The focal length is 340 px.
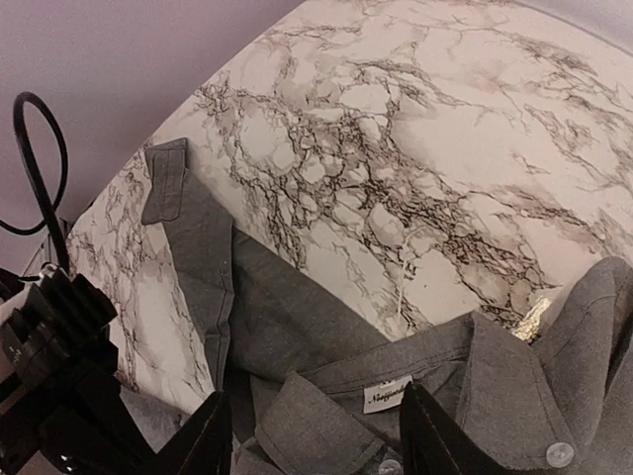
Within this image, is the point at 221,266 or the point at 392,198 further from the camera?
the point at 221,266

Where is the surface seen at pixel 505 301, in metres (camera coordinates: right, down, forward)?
(0.134, 0.045, 0.202)

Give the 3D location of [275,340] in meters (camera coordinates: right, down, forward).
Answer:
(-0.025, 0.080, 0.249)

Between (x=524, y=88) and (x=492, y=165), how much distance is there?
98 mm

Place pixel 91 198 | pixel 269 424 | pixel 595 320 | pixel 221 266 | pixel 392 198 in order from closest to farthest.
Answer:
pixel 595 320 → pixel 269 424 → pixel 392 198 → pixel 221 266 → pixel 91 198

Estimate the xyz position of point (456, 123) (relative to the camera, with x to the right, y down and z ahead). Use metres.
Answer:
(0.130, -0.099, 0.271)

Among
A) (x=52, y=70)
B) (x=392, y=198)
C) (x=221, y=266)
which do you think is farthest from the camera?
(x=52, y=70)

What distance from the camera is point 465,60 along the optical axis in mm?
293

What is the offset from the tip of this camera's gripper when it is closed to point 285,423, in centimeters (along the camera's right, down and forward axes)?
(-1.5, 5.6, 8.2)

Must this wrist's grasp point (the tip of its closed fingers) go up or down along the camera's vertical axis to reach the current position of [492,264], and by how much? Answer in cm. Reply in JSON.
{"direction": "up", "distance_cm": 3.1}

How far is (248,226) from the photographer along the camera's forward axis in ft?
1.049

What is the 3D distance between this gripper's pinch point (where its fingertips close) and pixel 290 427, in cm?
9.9

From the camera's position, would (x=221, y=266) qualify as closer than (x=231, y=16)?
Yes

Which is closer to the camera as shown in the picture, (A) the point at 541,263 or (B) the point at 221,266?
(A) the point at 541,263

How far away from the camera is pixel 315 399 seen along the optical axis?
181 millimetres

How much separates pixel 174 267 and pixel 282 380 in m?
0.162

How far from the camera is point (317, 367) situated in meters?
0.229

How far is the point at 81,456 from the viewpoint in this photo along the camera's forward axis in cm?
10.5

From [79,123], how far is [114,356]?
45.2cm

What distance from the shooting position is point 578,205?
200mm

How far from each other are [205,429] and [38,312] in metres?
0.059

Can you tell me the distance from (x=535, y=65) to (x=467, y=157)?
140 millimetres

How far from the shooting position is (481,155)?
250 millimetres

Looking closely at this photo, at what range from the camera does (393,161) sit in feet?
0.927

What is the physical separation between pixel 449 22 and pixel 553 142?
0.667ft

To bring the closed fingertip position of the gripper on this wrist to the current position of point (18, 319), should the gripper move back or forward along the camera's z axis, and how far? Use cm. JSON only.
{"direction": "back", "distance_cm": 2.3}

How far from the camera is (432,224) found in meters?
0.246
